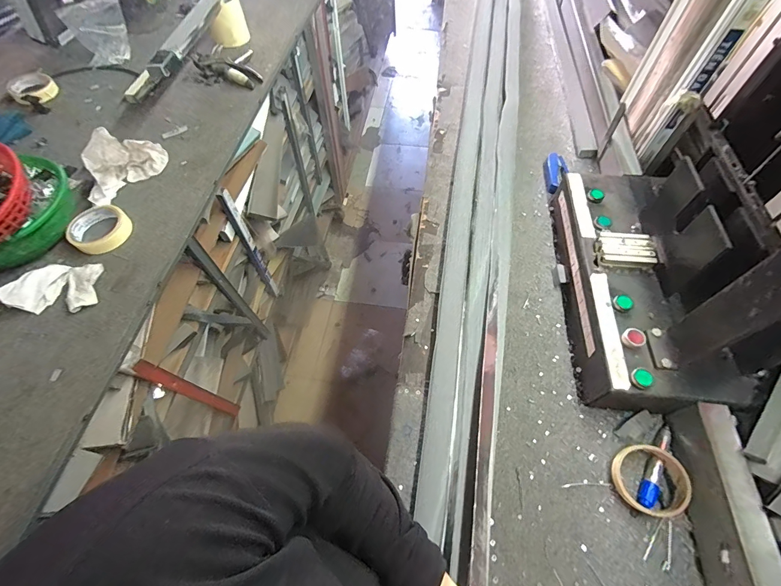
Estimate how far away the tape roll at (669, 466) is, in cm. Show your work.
Edges: (610, 480), (691, 480)
Actual size across the line of sight ≈ 11.2 cm
Size in pixels = 691 − 610 = 81 px
Focal length ≈ 350 px
Depth = focal length × actual size ÷ size in pixels = 350 × 11.2 ÷ 81 = 48.4 cm
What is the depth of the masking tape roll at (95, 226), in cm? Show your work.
Edges: (65, 229), (133, 229)
Actual size across the line of sight ≈ 12.2 cm
Size in pixels = 133 − 65 = 68 px
Depth = focal length × actual size ÷ size in pixels = 350 × 12.2 ÷ 68 = 62.8 cm
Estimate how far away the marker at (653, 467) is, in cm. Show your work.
Edges: (667, 426), (644, 507)
Actual size across the line of sight ≈ 12.1 cm
Size in pixels = √((667 − 644)² + (507 − 426)²) = 84 px
Depth = focal length × actual size ÷ size in pixels = 350 × 12.1 ÷ 84 = 50.4 cm
